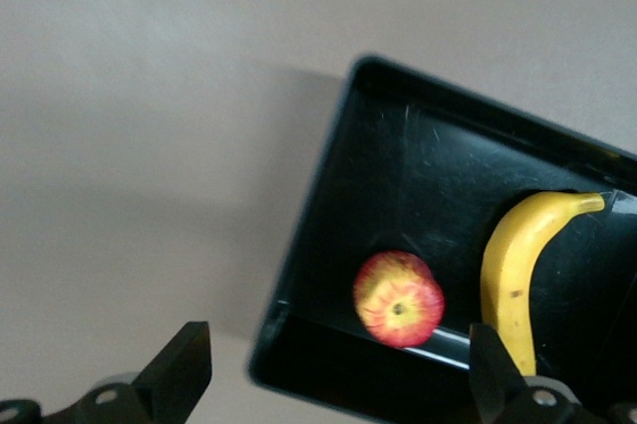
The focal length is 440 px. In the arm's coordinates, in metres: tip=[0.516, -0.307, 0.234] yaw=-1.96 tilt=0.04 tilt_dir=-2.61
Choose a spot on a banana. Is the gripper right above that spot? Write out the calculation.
Banana: at (512, 267)
Going straight down, the gripper lands at: (348, 222)
Error right in the picture ≈ 0.135 m
Error up in the picture ≈ -0.033 m
Picture right, in the arm's axes = (cos(yaw), sin(yaw)) = (cos(-1.96), sin(-1.96)) = (-0.379, -0.925)
Picture up, in the arm's axes = (-sin(yaw), cos(yaw)) = (0.925, -0.379)
Move = error right · picture right + error up · picture up = 0.135 · (-0.379, -0.925) + (-0.033) · (0.925, -0.379) = (-0.082, -0.112) m
New position = tip + move = (0.516, -0.307) + (-0.082, -0.112) = (0.434, -0.419) m
Length of the move = √((-0.082)² + (-0.112)²) = 0.139 m
Lined up (within 0.02 m)? 0.139 ≥ 0.02, so no
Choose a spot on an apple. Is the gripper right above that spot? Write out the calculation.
Apple: at (398, 297)
Going straight down, the gripper lands at: (348, 222)
Error right in the picture ≈ 0.038 m
Error up in the picture ≈ -0.046 m
Picture right, in the arm's axes = (cos(yaw), sin(yaw)) = (cos(-1.96), sin(-1.96)) = (-0.379, -0.925)
Picture up, in the arm's axes = (-sin(yaw), cos(yaw)) = (0.925, -0.379)
Move = error right · picture right + error up · picture up = 0.038 · (-0.379, -0.925) + (-0.046) · (0.925, -0.379) = (-0.057, -0.018) m
New position = tip + move = (0.516, -0.307) + (-0.057, -0.018) = (0.459, -0.325) m
Length of the move = √((-0.057)² + (-0.018)²) = 0.060 m
Lined up (within 0.02 m)? 0.060 ≥ 0.02, so no
